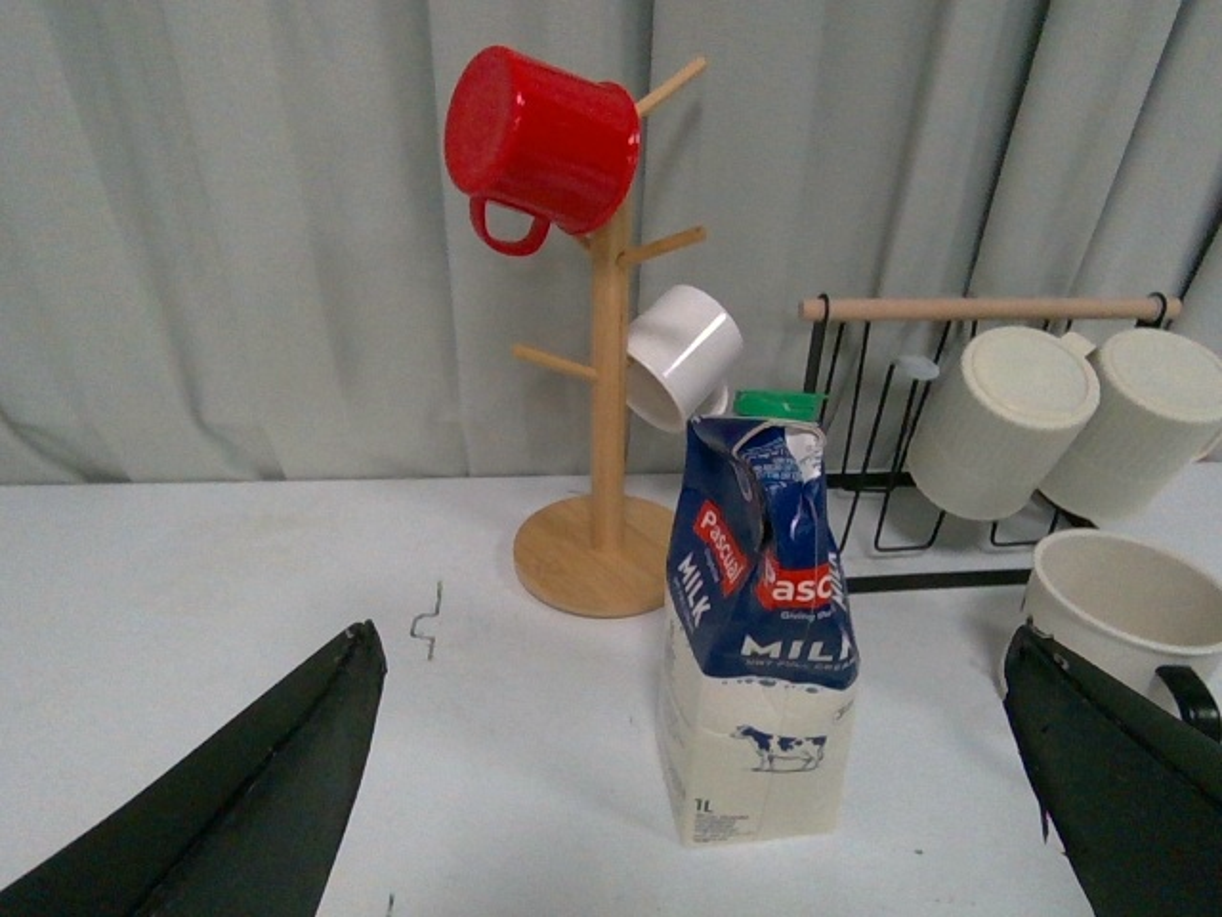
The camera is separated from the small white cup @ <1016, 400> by 41 centimeters.
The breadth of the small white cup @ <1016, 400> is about 7 centimeters.
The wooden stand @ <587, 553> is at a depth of 51 centimeters.
